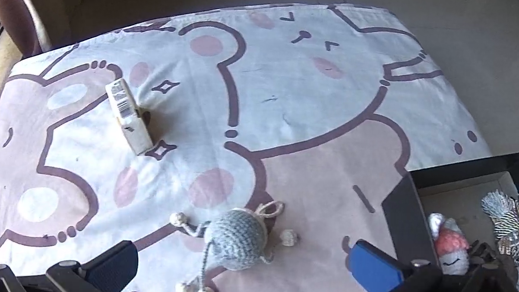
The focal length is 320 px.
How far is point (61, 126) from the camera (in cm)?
37.7
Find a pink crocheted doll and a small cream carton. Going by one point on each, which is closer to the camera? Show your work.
Pink crocheted doll: pixel (450, 249), depth ≈ 23.5 cm
Small cream carton: pixel (128, 117), depth ≈ 31.0 cm
Compare the depths: 23.5 < 31.0
Closer: pink crocheted doll
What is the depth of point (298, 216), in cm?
31.1
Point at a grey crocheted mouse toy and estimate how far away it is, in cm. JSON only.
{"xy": [241, 239], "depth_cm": 25.0}
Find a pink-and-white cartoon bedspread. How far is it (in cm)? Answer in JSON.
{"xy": [288, 96], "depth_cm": 39.0}
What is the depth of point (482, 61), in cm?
71.5
